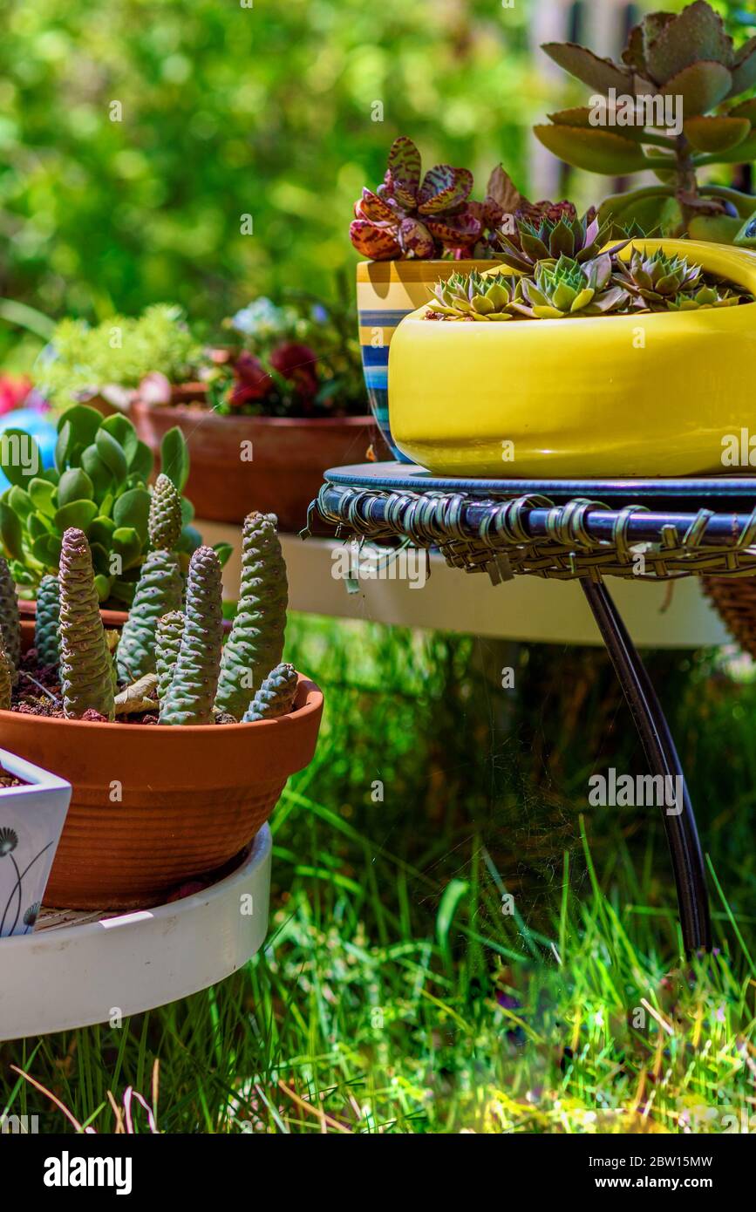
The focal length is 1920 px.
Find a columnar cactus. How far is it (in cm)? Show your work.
Position in the image: (154, 584)
Edges: (134, 679), (171, 482)
Size in pixels = sqrt((171 - 134)^2 + (679 - 482)^2) = 200 px
True size: about 10.8 cm
Distance = focal length * true size / size in pixels = 1920 * 10.8 / 200 = 103.7 cm
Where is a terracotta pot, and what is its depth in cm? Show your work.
Position in the image: (267, 466)
Edges: (143, 441), (361, 460)
Size in pixels = sqrt((361 - 143)^2 + (460 - 441)^2) = 219 px
True size: about 15.6 cm
Distance = focal length * true size / size in pixels = 1920 * 15.6 / 219 = 136.8 cm
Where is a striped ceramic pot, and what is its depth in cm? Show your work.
Position in the image: (389, 309)
Edges: (382, 432), (413, 261)
Size in pixels = sqrt((413 - 382)^2 + (432 - 261)^2) = 174 px
True size: about 9.8 cm
Distance = focal length * true size / size in pixels = 1920 * 9.8 / 174 = 108.1 cm
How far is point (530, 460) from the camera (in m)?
0.917
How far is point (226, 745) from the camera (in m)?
0.933
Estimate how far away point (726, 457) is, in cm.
91.3
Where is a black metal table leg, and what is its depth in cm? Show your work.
Position in the image: (657, 764)
Edges: (602, 586), (708, 949)
Size in pixels = sqrt((708 - 602)^2 + (949 - 586)^2) = 378 px
True size: about 22.5 cm
Distance = focal length * true size / size in pixels = 1920 * 22.5 / 378 = 114.3 cm
